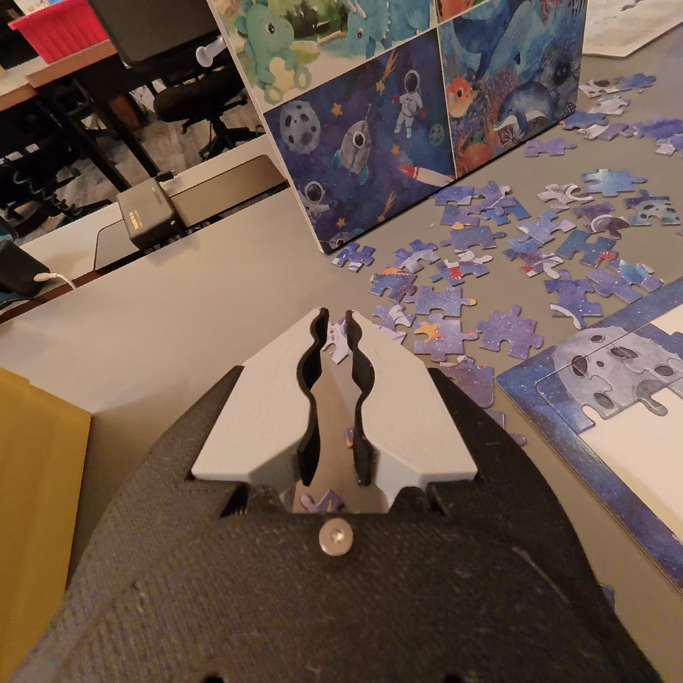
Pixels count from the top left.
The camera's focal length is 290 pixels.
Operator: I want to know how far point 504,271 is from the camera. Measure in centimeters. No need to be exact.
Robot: approximately 21cm
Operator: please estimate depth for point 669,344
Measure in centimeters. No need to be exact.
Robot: approximately 16cm
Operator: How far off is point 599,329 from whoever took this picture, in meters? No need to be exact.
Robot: approximately 0.18m
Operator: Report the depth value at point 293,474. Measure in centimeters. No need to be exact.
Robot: approximately 7cm
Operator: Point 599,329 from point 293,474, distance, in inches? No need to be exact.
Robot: approximately 8in
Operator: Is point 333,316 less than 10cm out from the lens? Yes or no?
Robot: no
